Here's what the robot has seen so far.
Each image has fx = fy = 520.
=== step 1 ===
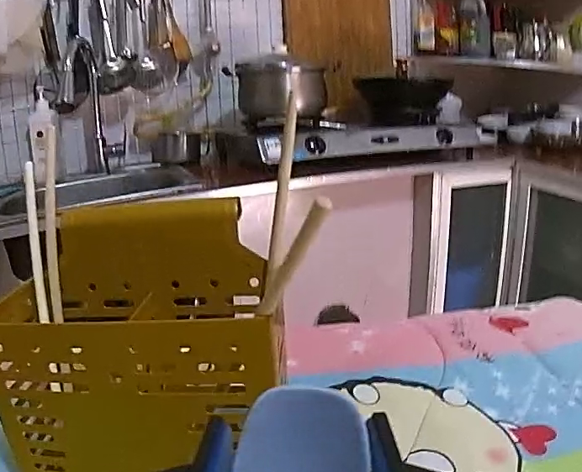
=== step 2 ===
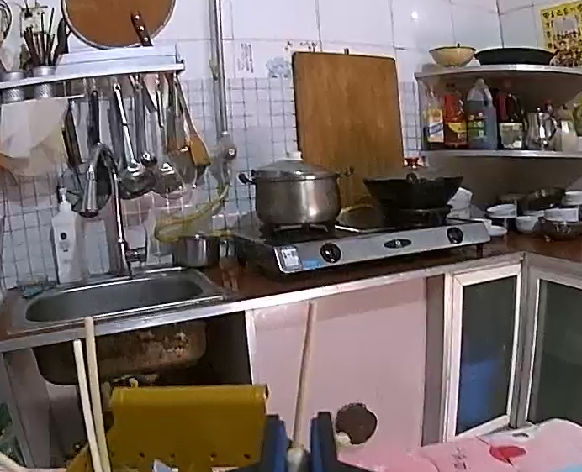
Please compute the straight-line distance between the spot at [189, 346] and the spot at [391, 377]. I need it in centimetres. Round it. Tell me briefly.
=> Around 60 cm, point to point.
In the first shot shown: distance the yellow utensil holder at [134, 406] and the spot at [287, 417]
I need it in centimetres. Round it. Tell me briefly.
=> 14 cm or so.
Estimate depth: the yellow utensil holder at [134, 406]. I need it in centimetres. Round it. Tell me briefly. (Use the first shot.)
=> 22 cm, roughly.
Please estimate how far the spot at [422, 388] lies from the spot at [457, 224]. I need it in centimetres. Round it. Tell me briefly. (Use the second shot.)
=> I'd say 51 cm.
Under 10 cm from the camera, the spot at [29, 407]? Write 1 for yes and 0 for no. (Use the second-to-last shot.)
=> 0
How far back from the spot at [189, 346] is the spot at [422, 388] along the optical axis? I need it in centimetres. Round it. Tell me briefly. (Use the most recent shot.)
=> 28 cm more distance.
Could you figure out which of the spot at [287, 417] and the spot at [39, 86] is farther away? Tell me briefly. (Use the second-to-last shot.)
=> The more distant is the spot at [39, 86].
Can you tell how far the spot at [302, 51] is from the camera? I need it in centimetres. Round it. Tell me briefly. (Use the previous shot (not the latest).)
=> The camera is 169 cm from the spot at [302, 51].
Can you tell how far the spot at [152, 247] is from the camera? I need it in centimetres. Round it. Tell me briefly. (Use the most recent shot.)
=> The depth is 158 cm.
